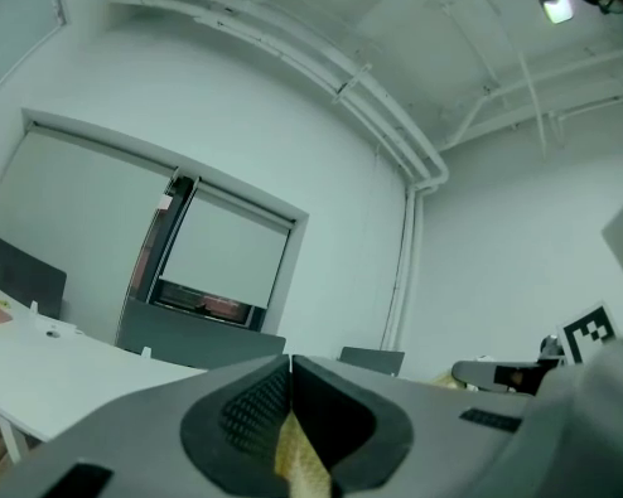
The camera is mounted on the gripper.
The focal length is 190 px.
- the spot at pixel (237, 305) depth (metres): 1.18
- the spot at pixel (163, 372) distance to camera (metres): 0.54
- range to the spot at pixel (428, 266) (metres): 1.75
- estimated depth of the spot at pixel (454, 299) (metres): 1.45
- camera depth of the spot at pixel (331, 122) (metres): 1.47
- lens-to-spot at pixel (192, 246) distance (metres): 0.97
